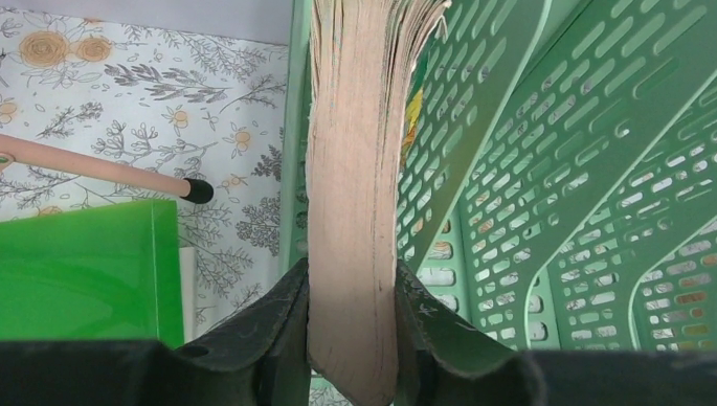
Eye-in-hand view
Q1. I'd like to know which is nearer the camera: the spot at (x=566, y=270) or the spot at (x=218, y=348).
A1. spot at (x=218, y=348)

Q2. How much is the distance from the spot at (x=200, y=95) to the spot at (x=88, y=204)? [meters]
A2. 0.134

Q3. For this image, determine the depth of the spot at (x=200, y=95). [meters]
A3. 0.413

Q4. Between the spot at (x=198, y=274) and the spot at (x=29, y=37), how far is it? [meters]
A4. 0.270

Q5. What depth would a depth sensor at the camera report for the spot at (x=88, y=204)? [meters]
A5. 0.361

